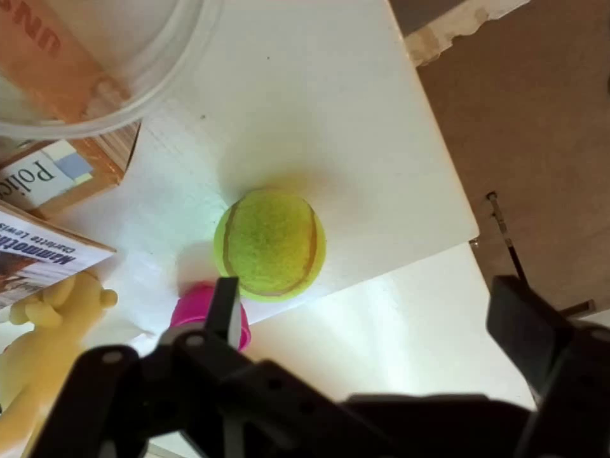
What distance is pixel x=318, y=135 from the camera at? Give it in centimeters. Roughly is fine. About 25 centimeters.
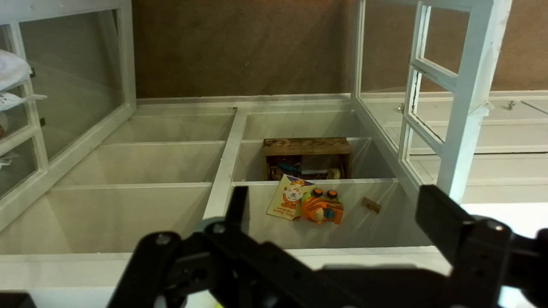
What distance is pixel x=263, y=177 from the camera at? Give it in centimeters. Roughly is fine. About 107 centimeters.
